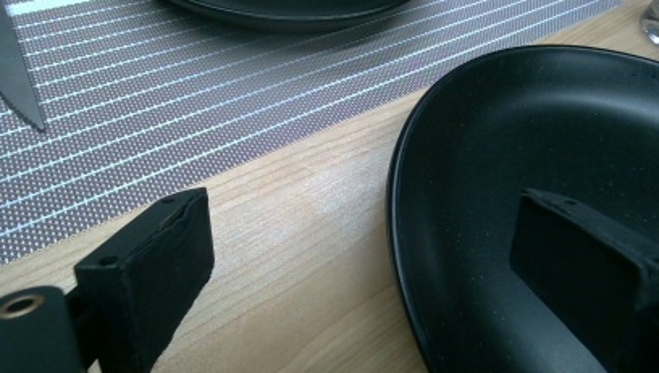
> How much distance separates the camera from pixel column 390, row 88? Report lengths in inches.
7.7
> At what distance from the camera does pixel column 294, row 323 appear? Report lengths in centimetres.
12.5
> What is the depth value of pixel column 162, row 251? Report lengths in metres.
0.068
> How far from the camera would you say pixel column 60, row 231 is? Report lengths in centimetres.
13.3
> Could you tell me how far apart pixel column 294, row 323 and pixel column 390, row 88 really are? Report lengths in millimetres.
134
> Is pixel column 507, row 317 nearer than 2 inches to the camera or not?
no
